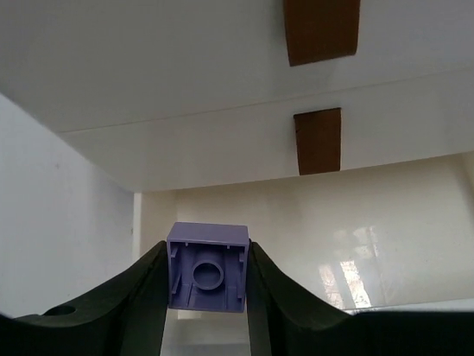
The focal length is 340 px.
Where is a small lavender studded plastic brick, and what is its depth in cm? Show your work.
Pixel: (206, 252)
Opposite edges: (204, 310), (209, 224)
Size in the image = √((209 - 204)² + (310 - 224)²) = 86 px
True size ≈ 3.5 cm
Distance from the camera = focal length · true size / size in the image = 340 · 3.5 / 86 = 13.8 cm
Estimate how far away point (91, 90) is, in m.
0.14
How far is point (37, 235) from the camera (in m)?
0.33
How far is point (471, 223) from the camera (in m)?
0.24
